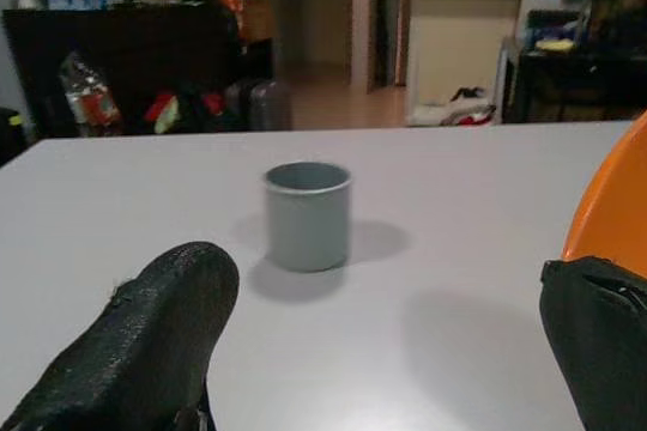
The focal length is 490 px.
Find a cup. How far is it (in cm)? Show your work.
Pixel: (307, 216)
Endpoints: (267, 217), (349, 217)
Size in the image = 349 - 267 = 82 px
Real size: about 6.6 cm
Distance from the camera = focal length * real size / size in the image = 490 * 6.6 / 82 = 39.4 cm
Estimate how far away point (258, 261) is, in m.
0.44
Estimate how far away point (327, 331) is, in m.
0.35
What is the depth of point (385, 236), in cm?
48.1
